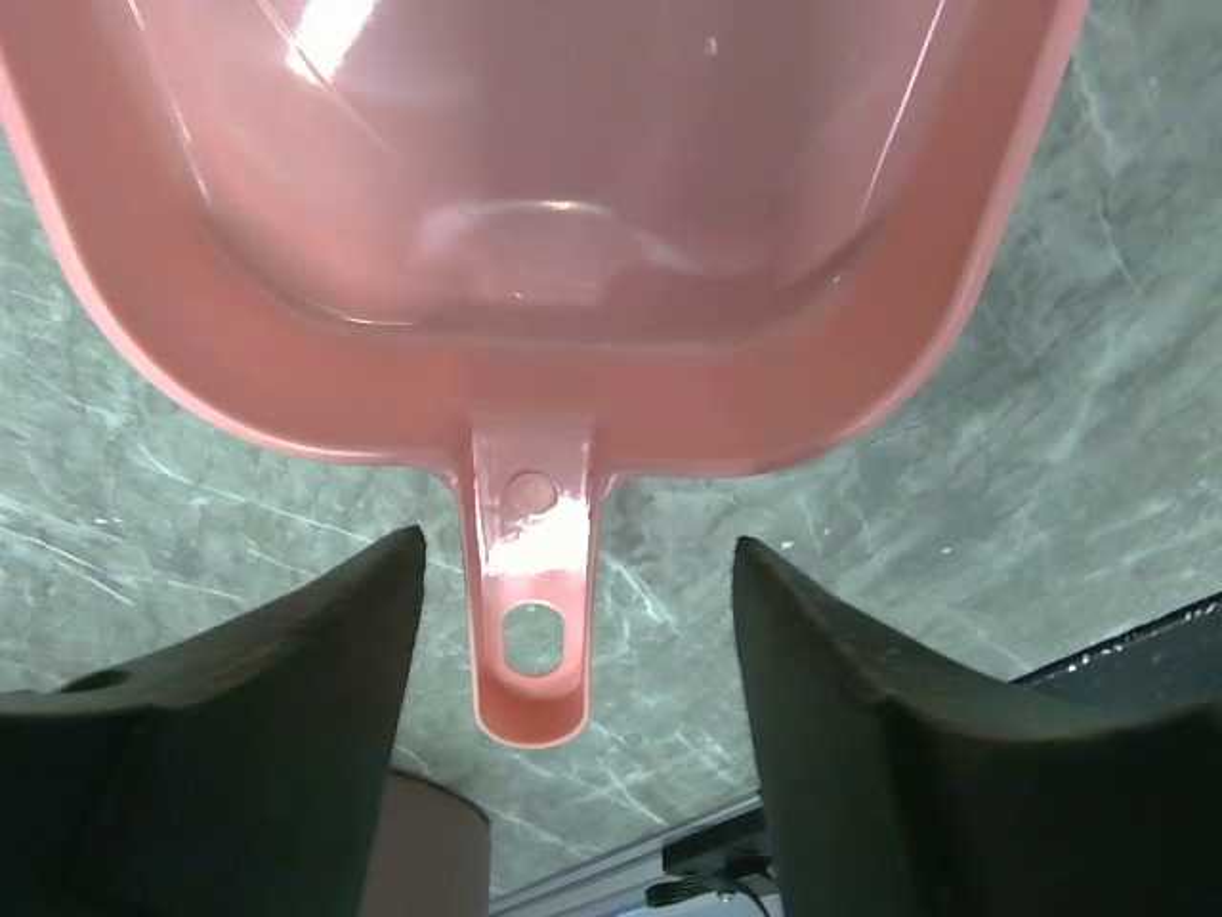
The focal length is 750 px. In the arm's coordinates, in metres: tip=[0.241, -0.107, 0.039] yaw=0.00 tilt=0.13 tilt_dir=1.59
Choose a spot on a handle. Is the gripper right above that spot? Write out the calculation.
Handle: pixel (524, 488)
Going straight down, the gripper lands at: (578, 552)
Gap right in the image ≈ -0.009 m
Gap up in the image ≈ 0.021 m
Image right, in the arm's axes = (cos(yaw), sin(yaw)) = (cos(0.00), sin(0.00)) = (1.000, 0.000)
Image up, in the arm's axes = (-sin(yaw), cos(yaw)) = (0.000, 1.000)
Move = gap right × image right + gap up × image up = -0.009 × (1.000, 0.000) + 0.021 × (0.000, 1.000) = (-0.009, 0.021) m
New position = tip + move = (0.241, -0.107) + (-0.009, 0.021) = (0.232, -0.086) m
Distance to move = √((-0.009)² + 0.021²) = 0.023 m
Lined up (within 0.02 m)? 0.023 ≥ 0.02, so no
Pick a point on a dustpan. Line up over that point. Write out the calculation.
Dustpan: pixel (537, 253)
Going straight down, the gripper lands at: (578, 552)
Gap right in the image ≈ -0.008 m
Gap up in the image ≈ 0.047 m
Image right, in the arm's axes = (cos(yaw), sin(yaw)) = (cos(0.00), sin(0.00)) = (1.000, 0.000)
Image up, in the arm's axes = (-sin(yaw), cos(yaw)) = (0.000, 1.000)
Move = gap right × image right + gap up × image up = -0.008 × (1.000, 0.000) + 0.047 × (0.000, 1.000) = (-0.008, 0.047) m
New position = tip + move = (0.241, -0.107) + (-0.008, 0.047) = (0.233, -0.060) m
Distance to move = √((-0.008)² + 0.047²) = 0.048 m
Already lined up (within 0.02 m)? 0.048 ≥ 0.02, so no
